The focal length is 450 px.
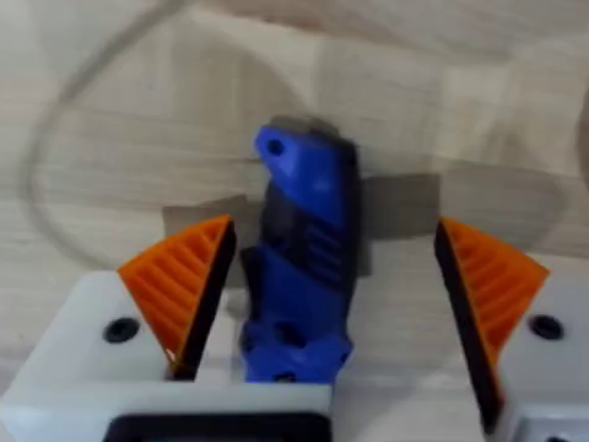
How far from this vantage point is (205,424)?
0.110m

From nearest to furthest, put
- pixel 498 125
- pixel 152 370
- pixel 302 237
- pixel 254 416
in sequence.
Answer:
pixel 254 416 → pixel 152 370 → pixel 302 237 → pixel 498 125

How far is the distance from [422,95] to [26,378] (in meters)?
0.187

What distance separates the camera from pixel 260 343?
0.683ft

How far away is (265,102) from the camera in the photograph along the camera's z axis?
20.3cm

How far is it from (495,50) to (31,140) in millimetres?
211

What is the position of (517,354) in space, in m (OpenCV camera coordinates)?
(0.061, 0.037, 0.121)

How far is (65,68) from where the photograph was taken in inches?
7.58

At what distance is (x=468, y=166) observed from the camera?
22.0 cm

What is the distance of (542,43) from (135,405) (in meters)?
0.219

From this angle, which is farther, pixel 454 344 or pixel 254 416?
pixel 454 344

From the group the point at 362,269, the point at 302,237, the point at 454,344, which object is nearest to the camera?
the point at 302,237

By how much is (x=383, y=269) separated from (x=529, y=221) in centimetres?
8.3

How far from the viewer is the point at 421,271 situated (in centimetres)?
24.1

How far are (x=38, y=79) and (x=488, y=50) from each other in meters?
0.197

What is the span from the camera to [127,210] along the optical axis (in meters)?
0.218

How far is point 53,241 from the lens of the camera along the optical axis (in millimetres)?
221

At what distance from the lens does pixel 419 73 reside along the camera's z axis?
0.662ft

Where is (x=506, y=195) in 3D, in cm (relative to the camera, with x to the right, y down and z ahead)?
(11.1, -1.3, 22.8)

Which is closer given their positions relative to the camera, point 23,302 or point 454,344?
point 23,302

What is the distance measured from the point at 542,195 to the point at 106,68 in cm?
21.9

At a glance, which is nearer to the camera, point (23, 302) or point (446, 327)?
point (23, 302)

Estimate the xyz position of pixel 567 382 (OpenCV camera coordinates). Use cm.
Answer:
(6.8, 4.1, 10.9)
